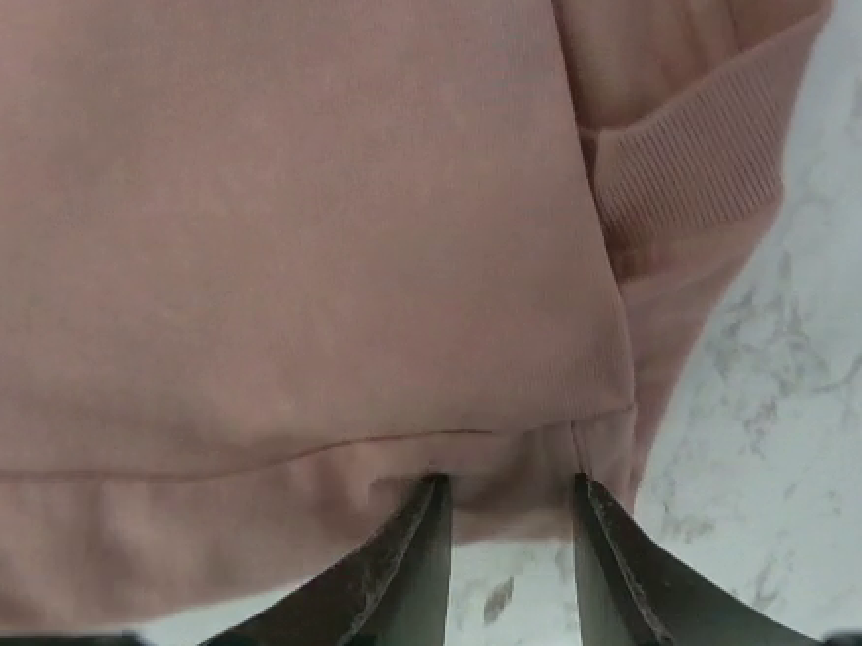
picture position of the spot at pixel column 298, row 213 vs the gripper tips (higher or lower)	Higher
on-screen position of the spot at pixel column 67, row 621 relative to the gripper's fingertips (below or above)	Below
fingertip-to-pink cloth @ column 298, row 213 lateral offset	Left: 0.04 metres
